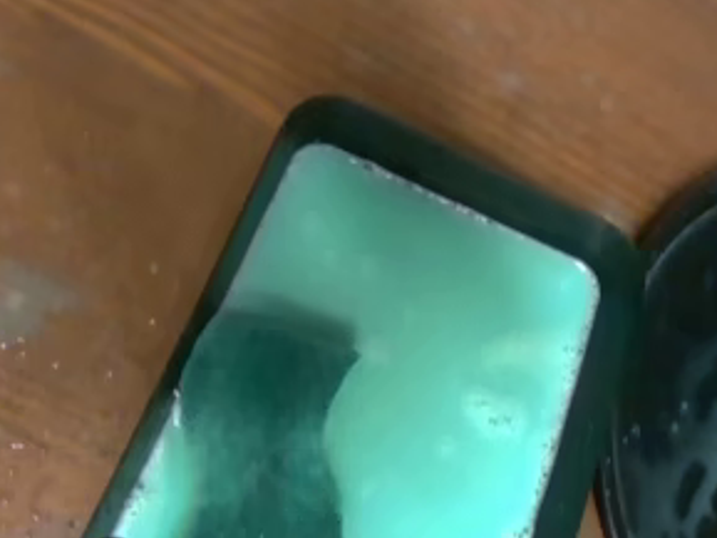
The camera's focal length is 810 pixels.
Prompt: Estimate how far from the lens the point at [465, 420] is. No need to be exact. Write numbers in words.
Response: thirty-seven centimetres

Prompt: How do the point at [420, 58] and the point at [338, 467] compare, which is closer to the camera?
Response: the point at [338, 467]

Prompt: What is the depth value of the point at [18, 221]? No need to be exact. Write numbers in words.
Response: thirty-seven centimetres

Prompt: What's the camera depth reading for the point at [661, 204]? No need to be exact. Write numbers in words.
Response: forty-four centimetres

Prompt: Estimate how far from the lens the point at [596, 348] is. No need to be exact. Write numbers in words.
Response: forty centimetres

Prompt: Estimate depth: the point at [333, 502]. No need to be exact. Write numbers in words.
Response: thirty-five centimetres

